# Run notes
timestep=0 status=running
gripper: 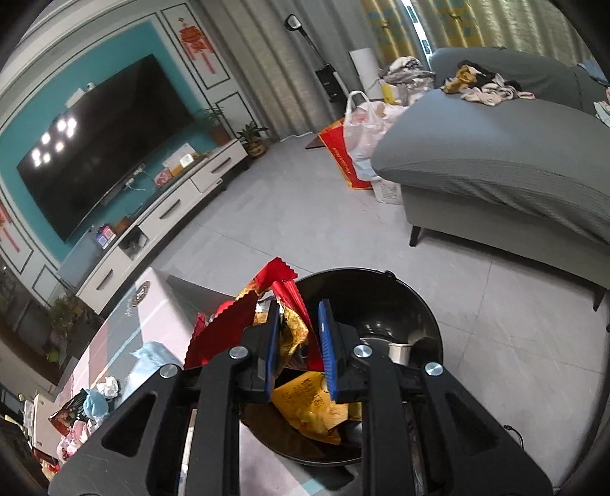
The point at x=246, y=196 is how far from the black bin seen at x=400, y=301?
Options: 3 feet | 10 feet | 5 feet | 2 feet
5 feet
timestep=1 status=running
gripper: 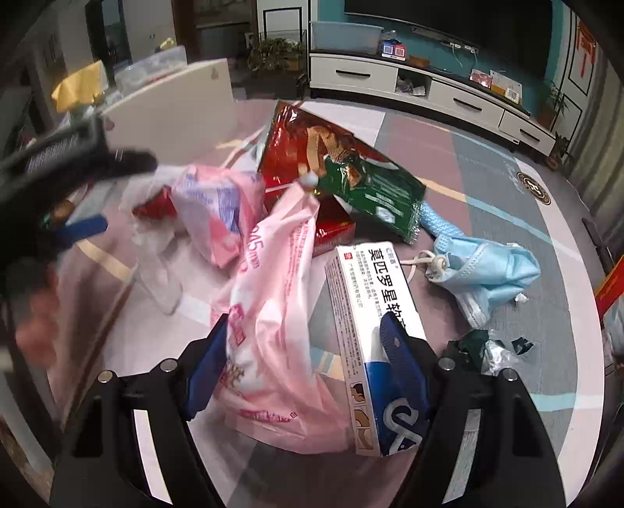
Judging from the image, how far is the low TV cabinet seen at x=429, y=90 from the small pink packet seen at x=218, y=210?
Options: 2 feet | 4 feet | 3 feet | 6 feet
6 feet
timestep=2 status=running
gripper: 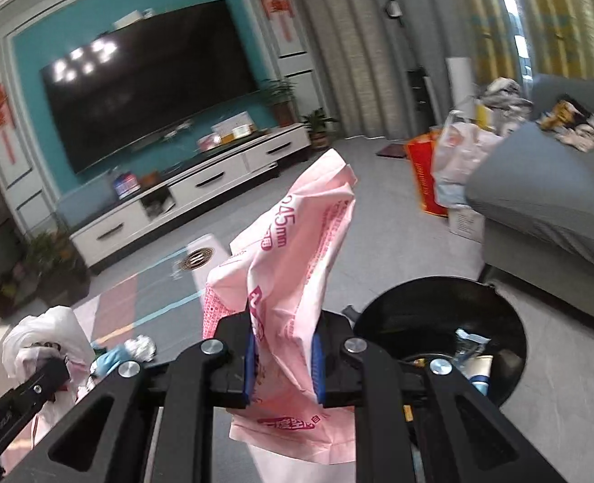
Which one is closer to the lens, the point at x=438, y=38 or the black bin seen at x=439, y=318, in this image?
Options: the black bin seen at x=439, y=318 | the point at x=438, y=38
the black bin seen at x=439, y=318
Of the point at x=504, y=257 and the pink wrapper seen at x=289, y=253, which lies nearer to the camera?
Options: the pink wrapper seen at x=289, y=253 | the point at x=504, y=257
the pink wrapper seen at x=289, y=253
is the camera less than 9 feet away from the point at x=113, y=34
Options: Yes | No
Yes
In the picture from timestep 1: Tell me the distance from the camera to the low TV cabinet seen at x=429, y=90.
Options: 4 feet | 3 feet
4 feet
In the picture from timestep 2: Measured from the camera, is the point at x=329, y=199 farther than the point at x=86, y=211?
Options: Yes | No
No
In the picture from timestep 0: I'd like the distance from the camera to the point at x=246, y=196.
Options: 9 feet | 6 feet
6 feet
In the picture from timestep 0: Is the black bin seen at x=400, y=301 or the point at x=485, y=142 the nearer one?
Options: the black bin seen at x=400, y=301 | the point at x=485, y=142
the black bin seen at x=400, y=301
